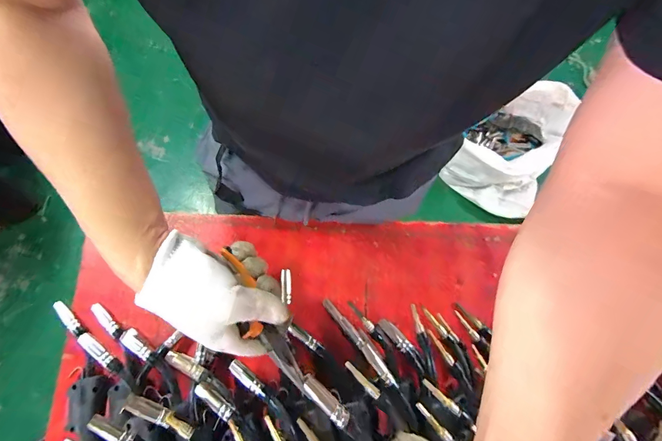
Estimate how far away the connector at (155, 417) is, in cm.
37.2
